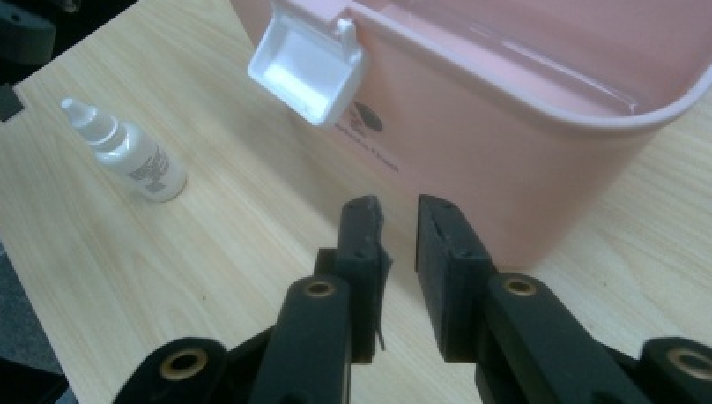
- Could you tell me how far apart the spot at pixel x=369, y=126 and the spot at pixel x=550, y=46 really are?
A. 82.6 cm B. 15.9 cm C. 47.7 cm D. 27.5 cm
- B.
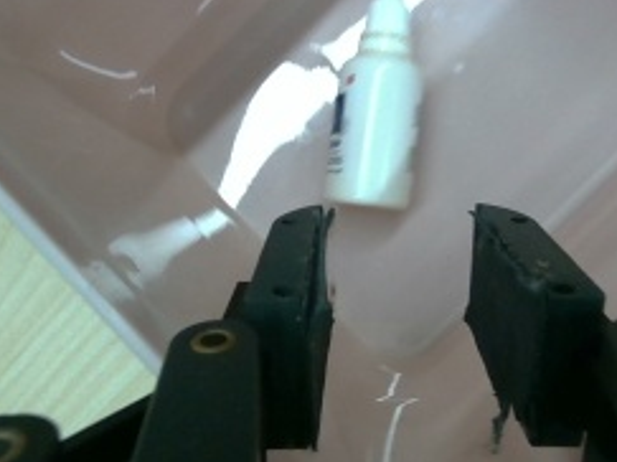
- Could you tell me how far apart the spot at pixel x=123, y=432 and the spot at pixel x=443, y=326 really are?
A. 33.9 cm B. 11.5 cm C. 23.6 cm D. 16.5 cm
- D.
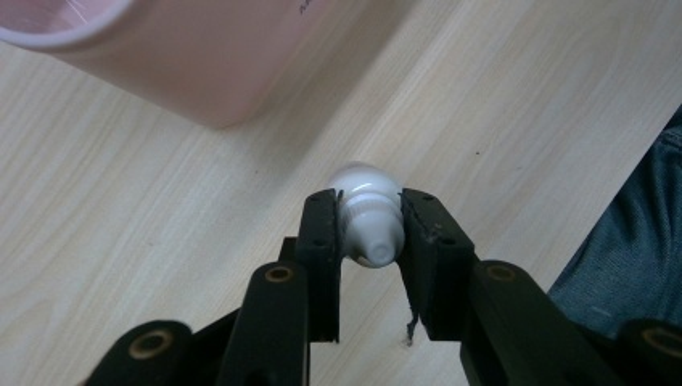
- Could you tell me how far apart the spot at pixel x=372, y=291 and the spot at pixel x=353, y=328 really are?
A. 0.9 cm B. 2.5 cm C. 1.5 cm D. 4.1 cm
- B.
